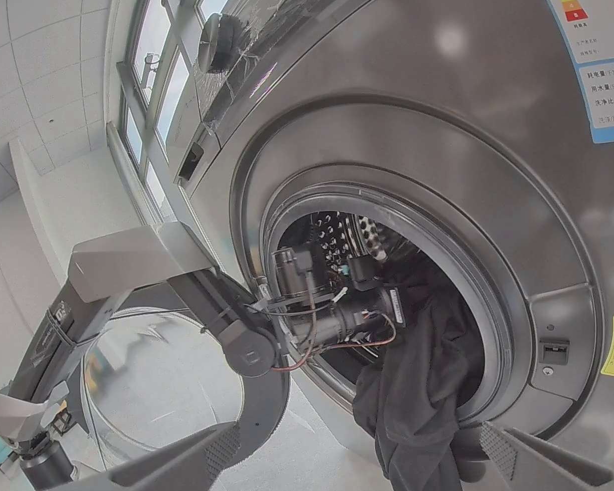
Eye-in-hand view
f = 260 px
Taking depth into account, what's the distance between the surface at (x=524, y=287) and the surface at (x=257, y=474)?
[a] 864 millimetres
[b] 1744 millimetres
a
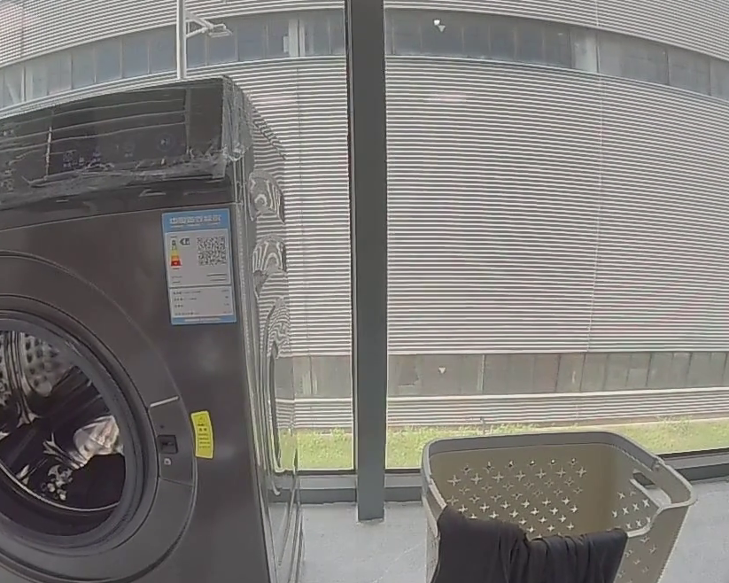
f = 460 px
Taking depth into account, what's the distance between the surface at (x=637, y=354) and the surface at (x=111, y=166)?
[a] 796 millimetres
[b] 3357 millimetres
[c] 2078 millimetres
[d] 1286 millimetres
d
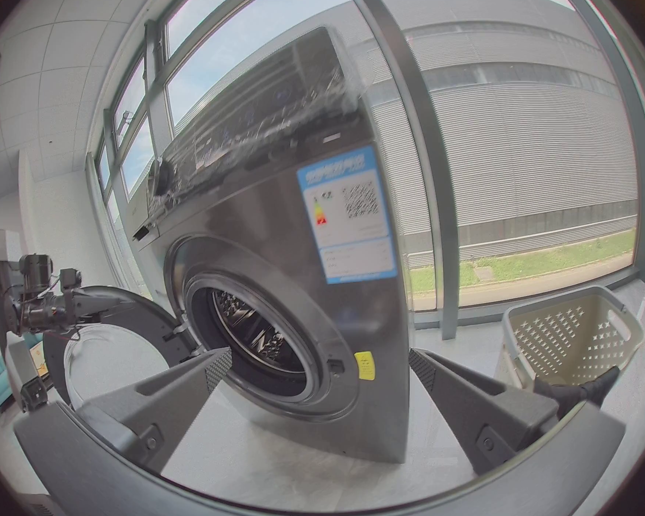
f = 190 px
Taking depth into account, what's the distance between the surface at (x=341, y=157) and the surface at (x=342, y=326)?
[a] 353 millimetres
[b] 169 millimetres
b
